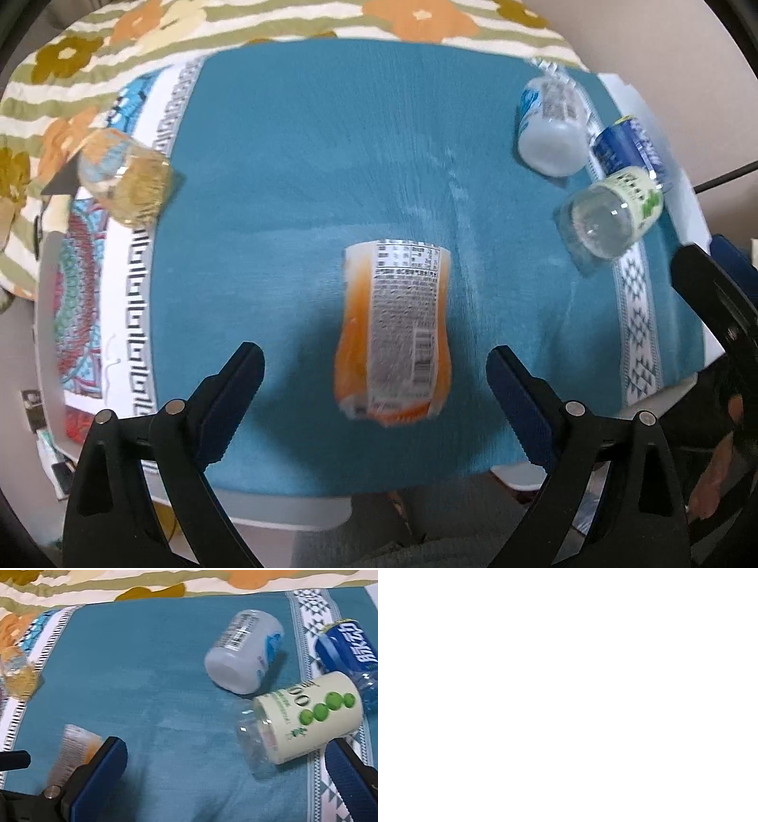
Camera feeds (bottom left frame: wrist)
In terms of depth, which comes first from the camera: the white-and-green label seen at x=302, y=722 or the white cup seen at x=243, y=655?
1. the white cup 2. the white-and-green label
Answer: 2.
Give me the range from the camera to the blue cup seen at x=357, y=659.
1. 1.992 m 2. 0.433 m 3. 0.202 m 4. 0.929 m
Answer: 3.
With the gripper opened to 0.04 m, will the white cup seen at x=243, y=655 fit between the fingers?
1. Yes 2. No
Answer: 2.
Measure the white cup seen at x=243, y=655 for me, longest side.
1. 0.180 m 2. 0.358 m 3. 0.091 m
Answer: 3.
